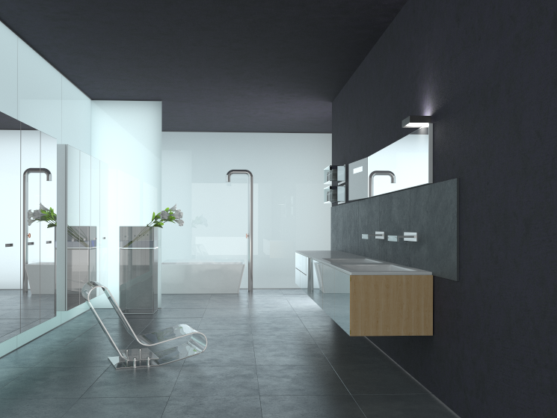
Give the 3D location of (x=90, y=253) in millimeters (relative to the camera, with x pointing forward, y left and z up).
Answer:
(10122, 2882, -687)

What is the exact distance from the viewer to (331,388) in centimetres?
602

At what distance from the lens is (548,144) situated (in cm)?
368

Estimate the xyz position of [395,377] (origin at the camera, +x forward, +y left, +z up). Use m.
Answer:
(6.45, -1.15, -1.66)

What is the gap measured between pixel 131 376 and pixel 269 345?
2.23m

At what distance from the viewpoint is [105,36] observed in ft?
26.6

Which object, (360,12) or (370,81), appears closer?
(360,12)

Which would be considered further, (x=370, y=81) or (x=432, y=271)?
(x=370, y=81)

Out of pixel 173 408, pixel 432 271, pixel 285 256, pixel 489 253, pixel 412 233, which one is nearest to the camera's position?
pixel 489 253

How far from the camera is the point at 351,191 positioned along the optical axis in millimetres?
9449

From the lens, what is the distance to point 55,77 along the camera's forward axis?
972 cm

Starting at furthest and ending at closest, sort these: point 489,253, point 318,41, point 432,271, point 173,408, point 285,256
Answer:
point 285,256 > point 318,41 > point 432,271 > point 173,408 > point 489,253

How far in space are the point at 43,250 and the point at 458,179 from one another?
4914mm

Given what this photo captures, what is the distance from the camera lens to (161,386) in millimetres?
6085

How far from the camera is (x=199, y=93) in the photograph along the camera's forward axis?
37.8 feet

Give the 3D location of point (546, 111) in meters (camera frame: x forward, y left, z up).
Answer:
(3.72, -1.49, 0.55)

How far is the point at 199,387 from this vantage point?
6033 mm

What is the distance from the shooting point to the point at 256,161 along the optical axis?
1603cm

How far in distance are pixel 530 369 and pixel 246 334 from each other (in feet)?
18.4

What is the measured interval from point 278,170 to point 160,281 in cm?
511

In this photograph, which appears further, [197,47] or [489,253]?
[197,47]

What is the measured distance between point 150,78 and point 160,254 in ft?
10.9

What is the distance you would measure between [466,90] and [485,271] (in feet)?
4.56
